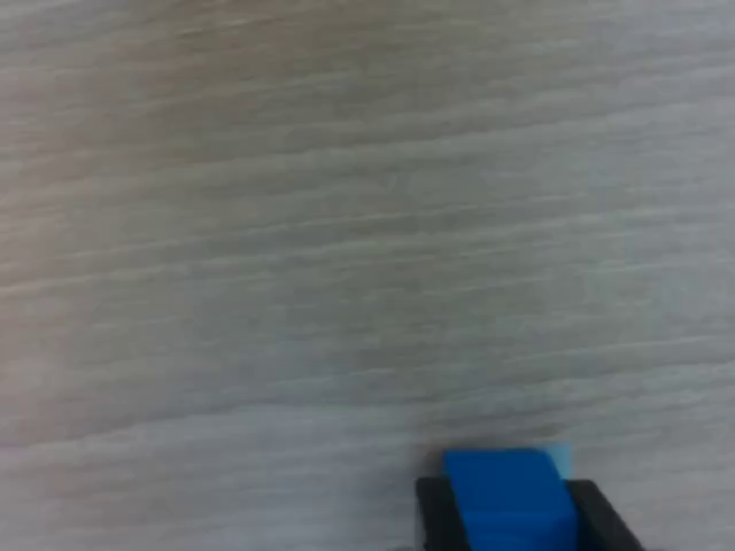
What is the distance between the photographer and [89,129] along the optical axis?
0.152 meters

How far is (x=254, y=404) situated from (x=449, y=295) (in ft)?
0.179

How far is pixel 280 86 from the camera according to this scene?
149 millimetres

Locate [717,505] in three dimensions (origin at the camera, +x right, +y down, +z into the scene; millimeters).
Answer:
(87, 56, 176)

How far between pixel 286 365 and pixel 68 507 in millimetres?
70

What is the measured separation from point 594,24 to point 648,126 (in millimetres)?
24

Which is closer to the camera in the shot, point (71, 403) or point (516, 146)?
point (516, 146)

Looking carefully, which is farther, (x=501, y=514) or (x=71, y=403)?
(x=71, y=403)

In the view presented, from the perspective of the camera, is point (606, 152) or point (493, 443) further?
point (493, 443)

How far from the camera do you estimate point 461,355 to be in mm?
166

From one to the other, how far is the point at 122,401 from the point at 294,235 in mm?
60

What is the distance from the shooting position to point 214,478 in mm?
177

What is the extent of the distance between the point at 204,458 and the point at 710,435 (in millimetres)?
123

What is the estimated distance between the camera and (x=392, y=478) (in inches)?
6.93

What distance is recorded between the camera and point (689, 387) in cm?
16.7

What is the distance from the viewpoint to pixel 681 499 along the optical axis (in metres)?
0.175

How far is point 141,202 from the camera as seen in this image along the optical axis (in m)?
0.157

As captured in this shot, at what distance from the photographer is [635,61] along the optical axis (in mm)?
146

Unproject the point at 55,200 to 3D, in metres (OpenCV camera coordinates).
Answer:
(-0.069, -0.017, 0.157)

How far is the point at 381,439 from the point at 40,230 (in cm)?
9.3

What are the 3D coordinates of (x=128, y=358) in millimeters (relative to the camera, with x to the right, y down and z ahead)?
(-57, 19, 168)
